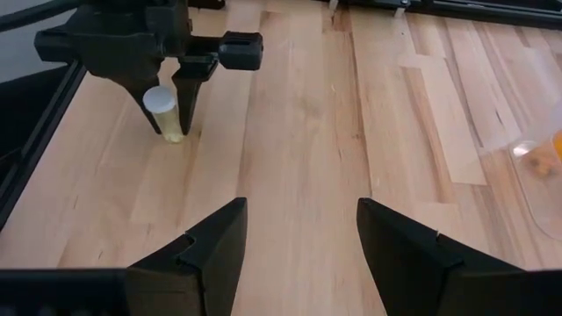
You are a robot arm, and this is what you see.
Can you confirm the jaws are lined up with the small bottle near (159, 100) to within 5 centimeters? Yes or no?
no

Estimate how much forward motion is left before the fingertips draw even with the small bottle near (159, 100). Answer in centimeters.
16.5

